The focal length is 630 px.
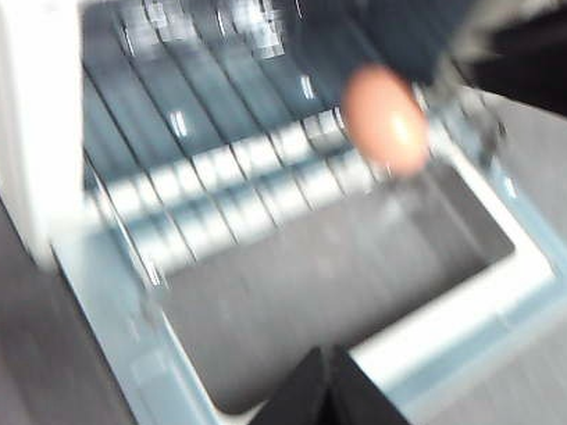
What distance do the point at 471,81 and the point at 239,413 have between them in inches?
8.54

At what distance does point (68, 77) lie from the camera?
0.232m

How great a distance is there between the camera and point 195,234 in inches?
15.47

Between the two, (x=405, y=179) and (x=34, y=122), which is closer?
(x=34, y=122)

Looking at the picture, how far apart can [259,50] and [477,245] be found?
21.0 cm

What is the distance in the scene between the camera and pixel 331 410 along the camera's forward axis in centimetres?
10.5

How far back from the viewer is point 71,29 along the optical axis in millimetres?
214

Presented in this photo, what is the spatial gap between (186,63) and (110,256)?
145mm

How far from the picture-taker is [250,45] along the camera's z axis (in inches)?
17.87

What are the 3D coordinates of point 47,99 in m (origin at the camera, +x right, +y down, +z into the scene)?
(-0.085, -0.041, 0.236)

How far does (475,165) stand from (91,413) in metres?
0.324

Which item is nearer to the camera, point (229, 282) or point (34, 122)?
point (34, 122)

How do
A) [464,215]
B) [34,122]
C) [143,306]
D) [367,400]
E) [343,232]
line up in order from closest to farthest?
[367,400]
[34,122]
[143,306]
[343,232]
[464,215]

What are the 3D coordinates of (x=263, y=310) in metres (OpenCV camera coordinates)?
(-0.012, 0.059, 0.378)

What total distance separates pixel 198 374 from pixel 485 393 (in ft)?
0.583

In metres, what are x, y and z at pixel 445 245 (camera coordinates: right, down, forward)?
(0.114, 0.023, 0.438)

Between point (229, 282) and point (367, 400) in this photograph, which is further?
point (229, 282)

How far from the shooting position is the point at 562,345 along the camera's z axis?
1.376 feet

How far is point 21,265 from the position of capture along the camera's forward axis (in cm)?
35.7

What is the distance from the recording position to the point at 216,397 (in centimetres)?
34.5

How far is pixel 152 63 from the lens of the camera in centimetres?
42.7

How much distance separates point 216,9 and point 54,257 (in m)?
0.203

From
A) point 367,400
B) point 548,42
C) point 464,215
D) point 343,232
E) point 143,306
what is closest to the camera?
point 367,400
